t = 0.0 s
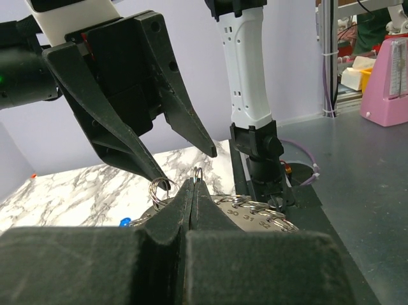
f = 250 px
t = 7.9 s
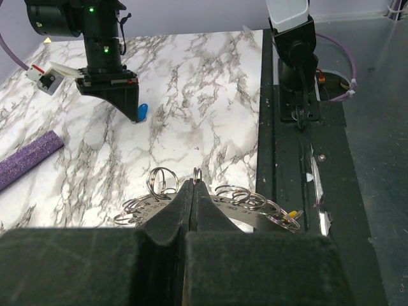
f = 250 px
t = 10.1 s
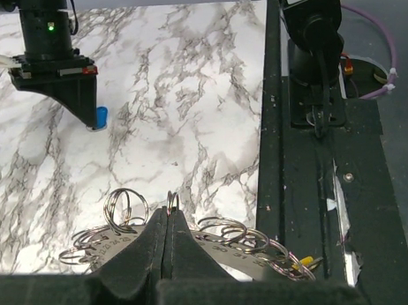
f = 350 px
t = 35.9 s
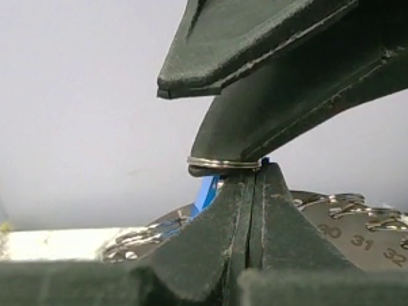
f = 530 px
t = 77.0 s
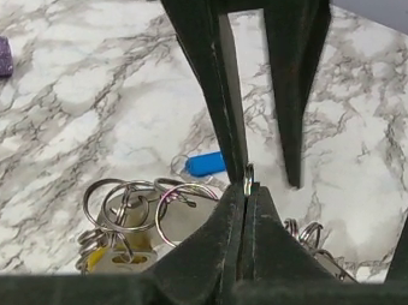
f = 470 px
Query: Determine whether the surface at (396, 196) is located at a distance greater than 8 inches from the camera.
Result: Yes
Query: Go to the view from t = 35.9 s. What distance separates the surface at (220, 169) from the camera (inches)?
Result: 5.0 inches
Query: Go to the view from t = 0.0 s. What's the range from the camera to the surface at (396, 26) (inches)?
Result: 41.6 inches
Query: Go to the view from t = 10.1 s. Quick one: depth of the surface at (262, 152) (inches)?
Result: 18.1 inches
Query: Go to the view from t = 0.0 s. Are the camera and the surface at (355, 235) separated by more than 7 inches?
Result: Yes
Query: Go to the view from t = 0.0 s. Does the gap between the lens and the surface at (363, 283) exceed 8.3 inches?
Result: Yes
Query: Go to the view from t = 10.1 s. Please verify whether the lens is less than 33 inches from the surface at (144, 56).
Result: Yes
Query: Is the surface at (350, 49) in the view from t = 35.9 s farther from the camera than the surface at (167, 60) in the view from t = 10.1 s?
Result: No
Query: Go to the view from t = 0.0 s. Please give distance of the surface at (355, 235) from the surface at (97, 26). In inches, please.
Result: 17.0 inches
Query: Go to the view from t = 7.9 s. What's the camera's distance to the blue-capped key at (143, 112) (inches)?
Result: 20.6 inches
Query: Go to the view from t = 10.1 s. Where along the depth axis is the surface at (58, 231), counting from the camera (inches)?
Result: 16.0 inches
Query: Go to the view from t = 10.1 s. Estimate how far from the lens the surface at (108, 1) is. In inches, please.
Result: 30.6 inches
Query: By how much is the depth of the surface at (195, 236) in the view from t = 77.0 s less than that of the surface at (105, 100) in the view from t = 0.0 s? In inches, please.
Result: 3.0 inches
